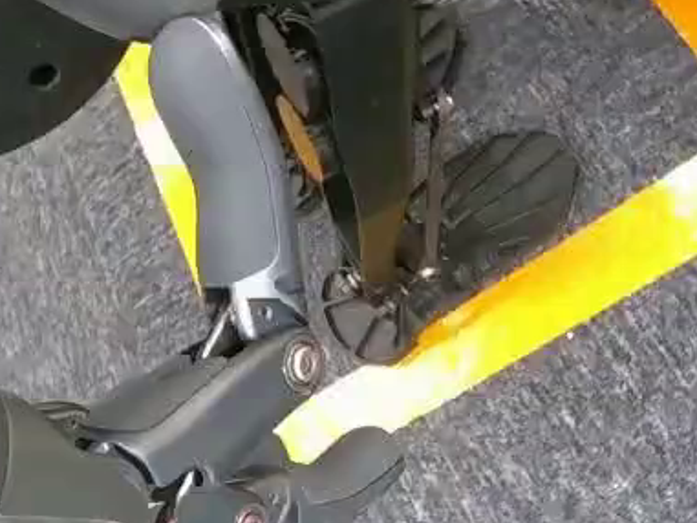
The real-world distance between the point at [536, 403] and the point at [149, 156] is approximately fifty-one centimetres.
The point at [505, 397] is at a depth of sixty-six centimetres.
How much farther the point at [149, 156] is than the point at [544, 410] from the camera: twenty-six centimetres.
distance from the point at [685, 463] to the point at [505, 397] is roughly thirteen centimetres
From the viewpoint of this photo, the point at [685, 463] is fifty-nine centimetres away.
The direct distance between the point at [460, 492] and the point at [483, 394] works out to eight centimetres.
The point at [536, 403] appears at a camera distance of sixty-four centimetres.
